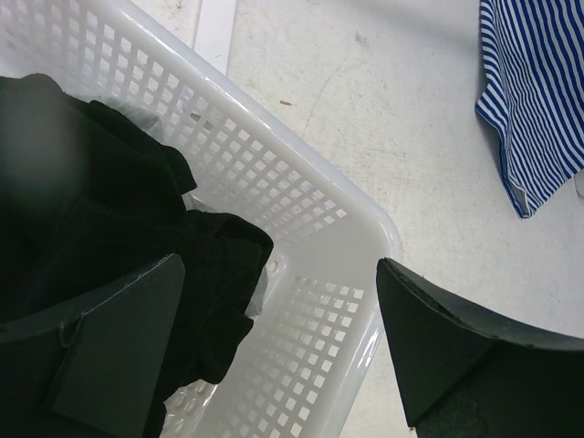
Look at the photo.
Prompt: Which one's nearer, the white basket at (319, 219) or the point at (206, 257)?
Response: point at (206, 257)

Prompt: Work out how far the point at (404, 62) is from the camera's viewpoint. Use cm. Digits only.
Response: 41.5

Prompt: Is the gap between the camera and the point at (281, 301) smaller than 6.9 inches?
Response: No

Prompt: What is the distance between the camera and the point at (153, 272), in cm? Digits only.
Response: 12.1

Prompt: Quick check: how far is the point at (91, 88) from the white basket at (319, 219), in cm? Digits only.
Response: 18.1

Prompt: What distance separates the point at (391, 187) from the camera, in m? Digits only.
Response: 0.383

